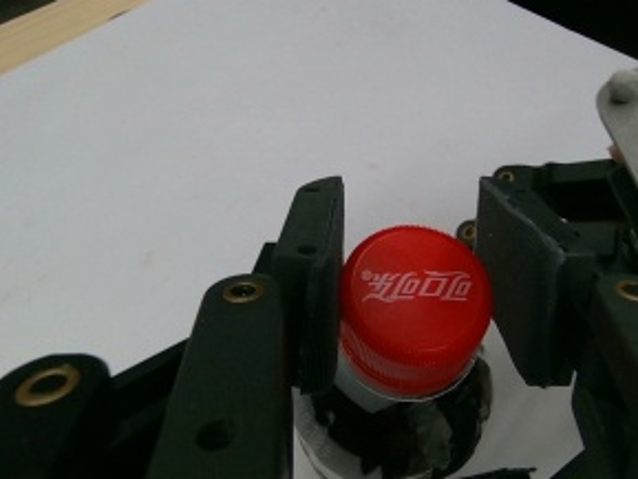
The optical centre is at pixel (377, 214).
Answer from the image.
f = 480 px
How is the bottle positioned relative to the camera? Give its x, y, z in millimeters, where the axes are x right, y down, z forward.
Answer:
[3, 48, 110]
